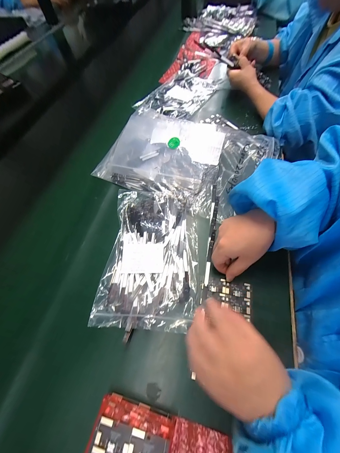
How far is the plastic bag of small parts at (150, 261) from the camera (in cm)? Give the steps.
Edges: (143, 191), (143, 329)
True span: about 23.1 cm
Apparent span = 329 - 191 = 138 px
Focal length: about 180 px
Distance from the camera = focal length * true span / apparent span = 180 * 23.1 / 138 = 30.1 cm
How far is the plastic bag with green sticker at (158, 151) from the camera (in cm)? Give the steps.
Edges: (114, 143), (216, 169)
True span: about 22.4 cm
Apparent span = sqrt((216 - 114)^2 + (169 - 143)^2) = 105 px
Distance from the camera = focal length * true span / apparent span = 180 * 22.4 / 105 = 38.4 cm
